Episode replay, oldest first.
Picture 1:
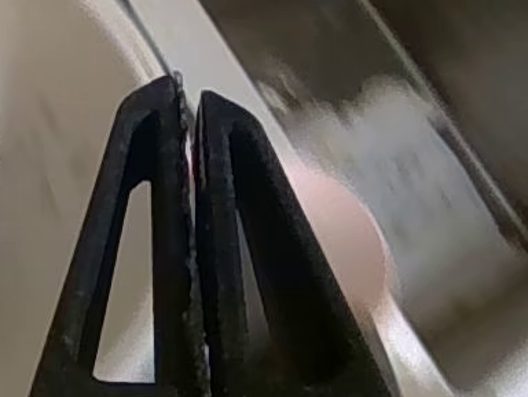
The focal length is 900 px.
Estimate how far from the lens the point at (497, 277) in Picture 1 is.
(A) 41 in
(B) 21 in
A
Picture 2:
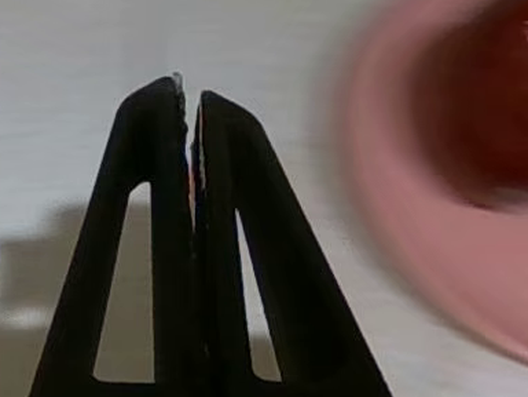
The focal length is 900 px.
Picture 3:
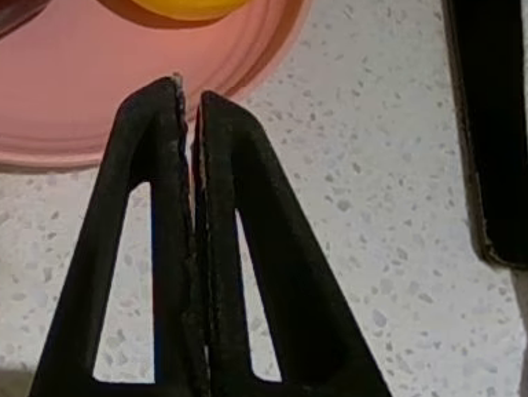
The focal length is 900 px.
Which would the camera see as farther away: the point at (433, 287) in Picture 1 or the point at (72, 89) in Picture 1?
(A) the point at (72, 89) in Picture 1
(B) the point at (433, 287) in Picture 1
B
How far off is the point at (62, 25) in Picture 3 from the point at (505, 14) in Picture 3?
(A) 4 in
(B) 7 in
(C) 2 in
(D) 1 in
B
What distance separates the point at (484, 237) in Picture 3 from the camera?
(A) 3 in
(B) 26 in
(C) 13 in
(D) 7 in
C
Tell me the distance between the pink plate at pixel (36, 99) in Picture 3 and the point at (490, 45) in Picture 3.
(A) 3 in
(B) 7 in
B
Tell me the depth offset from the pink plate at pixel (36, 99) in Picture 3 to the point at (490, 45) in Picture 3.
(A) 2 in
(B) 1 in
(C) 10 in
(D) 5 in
A
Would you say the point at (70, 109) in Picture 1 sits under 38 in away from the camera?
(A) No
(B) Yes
B
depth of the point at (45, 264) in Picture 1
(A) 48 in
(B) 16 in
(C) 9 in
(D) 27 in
B
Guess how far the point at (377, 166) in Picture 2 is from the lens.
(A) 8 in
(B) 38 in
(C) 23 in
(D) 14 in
D
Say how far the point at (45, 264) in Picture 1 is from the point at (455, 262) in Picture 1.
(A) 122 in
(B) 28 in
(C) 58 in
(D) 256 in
B
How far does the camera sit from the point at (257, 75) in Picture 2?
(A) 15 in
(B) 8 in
A
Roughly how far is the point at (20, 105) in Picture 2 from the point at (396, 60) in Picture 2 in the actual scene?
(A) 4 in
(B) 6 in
B
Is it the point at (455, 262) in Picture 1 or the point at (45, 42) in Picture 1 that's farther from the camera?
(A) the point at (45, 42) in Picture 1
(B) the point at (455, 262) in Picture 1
B
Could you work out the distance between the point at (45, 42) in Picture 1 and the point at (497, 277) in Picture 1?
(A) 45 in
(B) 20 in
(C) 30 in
C
